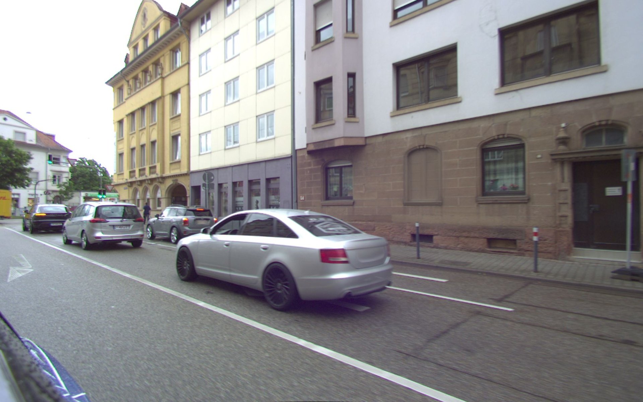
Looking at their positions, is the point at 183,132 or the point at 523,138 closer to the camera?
the point at 523,138

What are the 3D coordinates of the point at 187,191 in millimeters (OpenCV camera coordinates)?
(-9019, -550, 23350)

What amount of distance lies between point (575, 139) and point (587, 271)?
3.43m

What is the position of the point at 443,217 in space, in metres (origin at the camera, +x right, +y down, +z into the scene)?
(4.21, 0.56, 11.08)

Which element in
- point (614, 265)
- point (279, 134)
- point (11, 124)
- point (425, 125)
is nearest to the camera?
point (614, 265)

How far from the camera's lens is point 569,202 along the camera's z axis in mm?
8774

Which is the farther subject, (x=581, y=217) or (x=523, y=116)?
(x=523, y=116)

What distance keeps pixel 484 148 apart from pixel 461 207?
1.91 m

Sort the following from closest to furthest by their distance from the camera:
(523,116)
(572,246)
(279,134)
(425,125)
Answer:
(572,246)
(523,116)
(425,125)
(279,134)

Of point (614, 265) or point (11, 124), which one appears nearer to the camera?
point (614, 265)

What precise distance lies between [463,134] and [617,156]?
149 inches

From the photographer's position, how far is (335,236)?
178 inches

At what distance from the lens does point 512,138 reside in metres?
9.92

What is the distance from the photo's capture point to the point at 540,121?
365 inches

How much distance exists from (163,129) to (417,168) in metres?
21.2

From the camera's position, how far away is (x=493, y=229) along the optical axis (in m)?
10.0

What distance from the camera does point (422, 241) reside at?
1170 cm

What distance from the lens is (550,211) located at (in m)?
9.12

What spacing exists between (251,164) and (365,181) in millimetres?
7441

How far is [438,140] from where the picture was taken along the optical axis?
11275 mm

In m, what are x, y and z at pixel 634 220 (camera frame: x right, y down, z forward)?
(6.41, 0.40, 6.75)

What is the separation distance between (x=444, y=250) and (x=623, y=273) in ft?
14.5

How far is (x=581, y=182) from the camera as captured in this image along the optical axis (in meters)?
8.96
